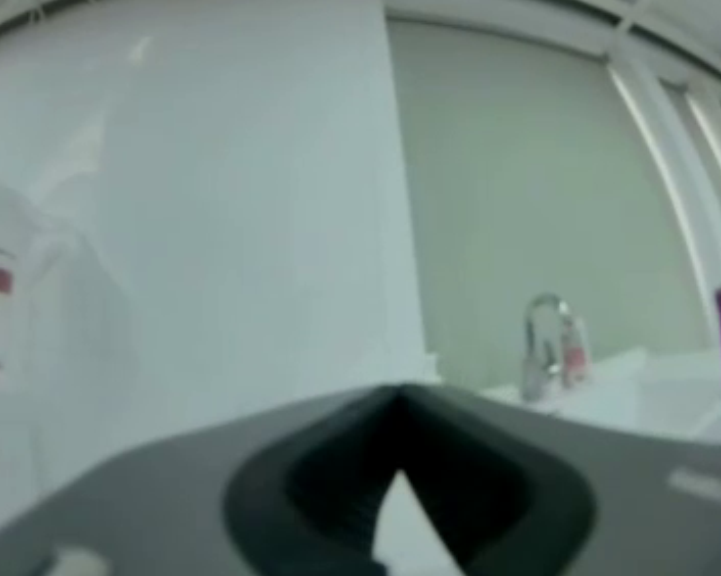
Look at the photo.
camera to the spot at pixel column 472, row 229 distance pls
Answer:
99.7 cm
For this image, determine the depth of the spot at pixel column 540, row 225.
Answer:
102.3 cm
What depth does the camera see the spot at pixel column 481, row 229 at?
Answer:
100.0 cm
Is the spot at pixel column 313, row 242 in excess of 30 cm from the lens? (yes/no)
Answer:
Yes
